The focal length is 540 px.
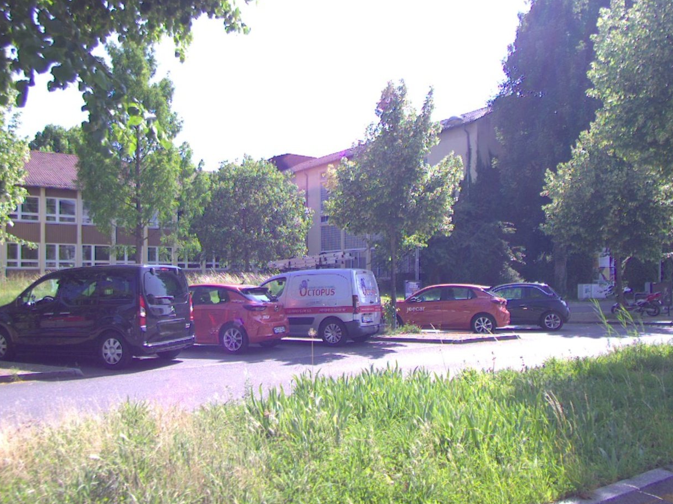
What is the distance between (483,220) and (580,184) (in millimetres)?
16560

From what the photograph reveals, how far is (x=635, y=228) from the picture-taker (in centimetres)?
2124

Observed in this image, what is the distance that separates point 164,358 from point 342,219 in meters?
7.69

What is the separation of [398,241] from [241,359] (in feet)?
23.0

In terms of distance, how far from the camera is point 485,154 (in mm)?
41805

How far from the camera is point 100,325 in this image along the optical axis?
8.97 m

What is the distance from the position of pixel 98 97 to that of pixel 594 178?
22.4 metres

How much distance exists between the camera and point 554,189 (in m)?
22.1

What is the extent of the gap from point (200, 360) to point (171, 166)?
19883 millimetres

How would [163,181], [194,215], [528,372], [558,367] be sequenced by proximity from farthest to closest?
[194,215]
[163,181]
[558,367]
[528,372]

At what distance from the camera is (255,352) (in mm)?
10470

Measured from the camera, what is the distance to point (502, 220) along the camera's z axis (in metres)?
41.5

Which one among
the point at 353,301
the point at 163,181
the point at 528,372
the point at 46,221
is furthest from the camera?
the point at 46,221

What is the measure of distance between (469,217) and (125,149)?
35.2 m

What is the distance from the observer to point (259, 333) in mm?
10921

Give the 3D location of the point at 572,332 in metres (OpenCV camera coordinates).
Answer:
(6.11, 2.05, 15.05)

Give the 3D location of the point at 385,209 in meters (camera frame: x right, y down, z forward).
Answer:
(1.31, -1.14, 15.41)

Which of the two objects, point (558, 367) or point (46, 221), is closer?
point (558, 367)

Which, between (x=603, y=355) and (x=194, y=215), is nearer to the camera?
(x=603, y=355)

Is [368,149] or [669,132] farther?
[368,149]

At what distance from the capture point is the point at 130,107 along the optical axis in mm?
3052

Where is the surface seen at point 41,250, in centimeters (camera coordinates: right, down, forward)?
(-2327, -9, 4030)

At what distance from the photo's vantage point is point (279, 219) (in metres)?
33.9
